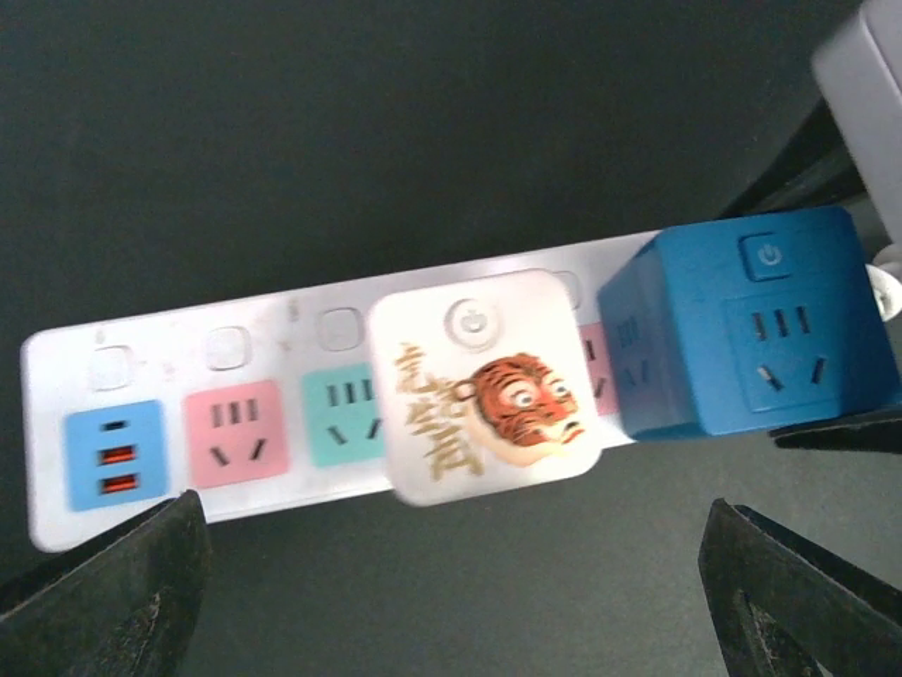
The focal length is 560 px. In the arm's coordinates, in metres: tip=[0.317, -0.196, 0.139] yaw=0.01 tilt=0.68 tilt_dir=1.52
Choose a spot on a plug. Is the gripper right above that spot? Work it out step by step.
Plug: at (743, 325)
Going straight down, the gripper lands at: (442, 499)
Error right in the picture ≈ 0.079 m
Error up in the picture ≈ 0.049 m
Picture right, in the arm's axes = (cos(yaw), sin(yaw)) = (cos(0.01), sin(0.01)) = (1.000, 0.010)
Picture up, in the arm's axes = (-sin(yaw), cos(yaw)) = (-0.010, 1.000)
Move = error right × picture right + error up × picture up = 0.079 × (1.000, 0.010) + 0.049 × (-0.010, 1.000) = (0.079, 0.050) m
New position = tip + move = (0.317, -0.196) + (0.079, 0.050) = (0.396, -0.146) m
Distance to move = √(0.079² + 0.050²) = 0.093 m
Lined up (within 0.02 m)? 0.093 ≥ 0.02, so no
